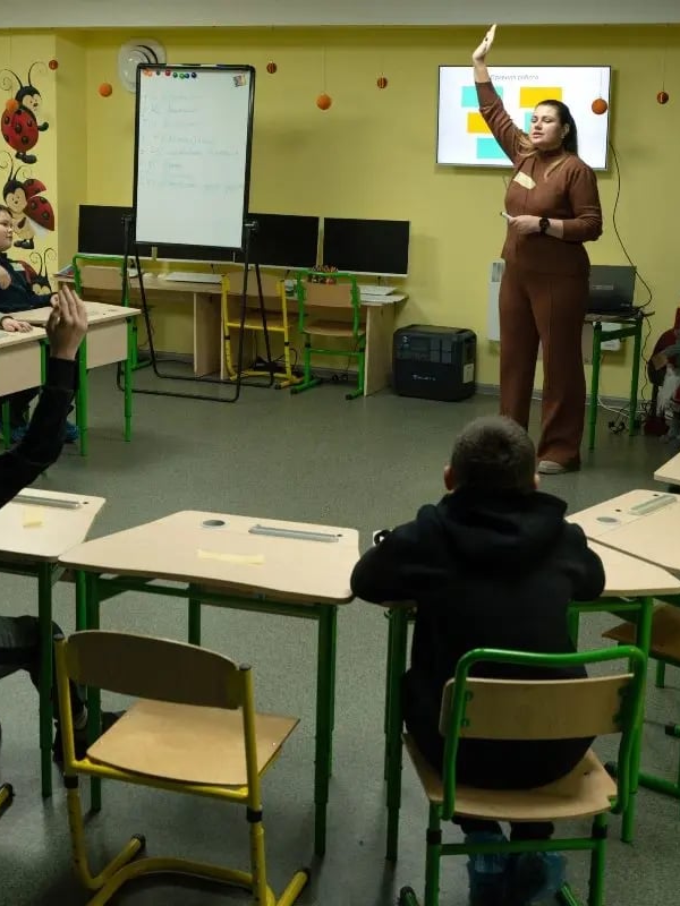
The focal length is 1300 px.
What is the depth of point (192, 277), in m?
8.742
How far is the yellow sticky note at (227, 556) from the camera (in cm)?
294.1
